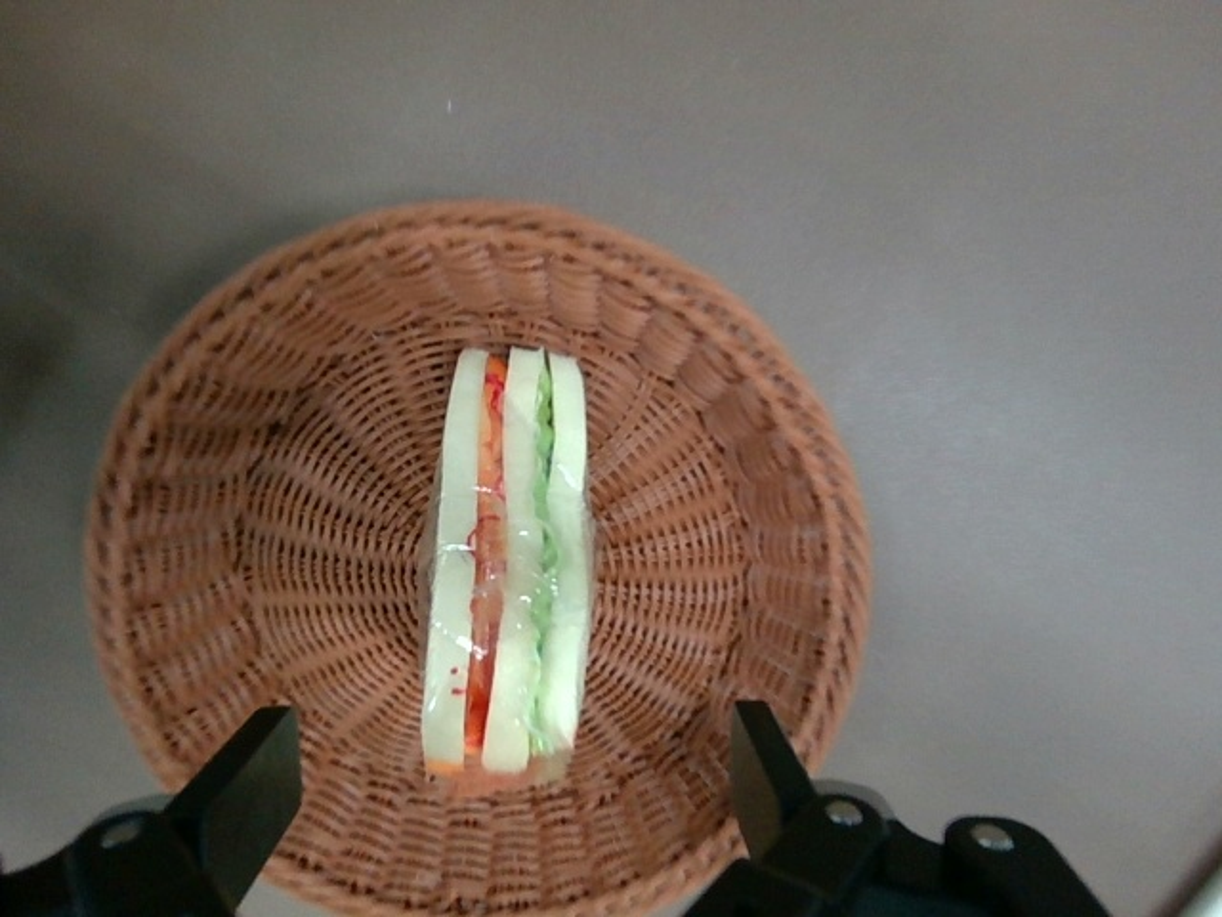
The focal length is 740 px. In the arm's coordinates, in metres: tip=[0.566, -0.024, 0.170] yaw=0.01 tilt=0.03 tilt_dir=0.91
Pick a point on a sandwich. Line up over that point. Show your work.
Sandwich: at (508, 562)
Spot straight below the gripper: (572, 600)
Offset right in the picture ≈ -0.020 m
Offset up in the picture ≈ 0.013 m
Picture right, in the arm's axes = (cos(yaw), sin(yaw)) = (cos(0.01), sin(0.01)) = (1.000, 0.010)
Picture up, in the arm's axes = (-sin(yaw), cos(yaw)) = (-0.010, 1.000)
Move = offset right × picture right + offset up × picture up = -0.020 × (1.000, 0.010) + 0.013 × (-0.010, 1.000) = (-0.020, 0.013) m
Target = tip + move = (0.566, -0.024) + (-0.020, 0.013) = (0.546, -0.011) m
Length of the move = √((-0.020)² + 0.013²) = 0.024 m
Lined up before moving (within 0.02 m)? 0.024 ≥ 0.02, so no
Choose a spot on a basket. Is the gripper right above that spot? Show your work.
Basket: at (230, 478)
Spot straight below the gripper: (572, 600)
Offset right in the picture ≈ -0.143 m
Offset up in the picture ≈ 0.030 m
Picture right, in the arm's axes = (cos(yaw), sin(yaw)) = (cos(0.01), sin(0.01)) = (1.000, 0.010)
Picture up, in the arm's axes = (-sin(yaw), cos(yaw)) = (-0.010, 1.000)
Move = offset right × picture right + offset up × picture up = -0.143 × (1.000, 0.010) + 0.030 × (-0.010, 1.000) = (-0.143, 0.029) m
Target = tip + move = (0.566, -0.024) + (-0.143, 0.029) = (0.423, 0.005) m
Length of the move = √((-0.143)² + 0.029²) = 0.146 m
Lined up (within 0.02 m)? 0.146 ≥ 0.02, so no
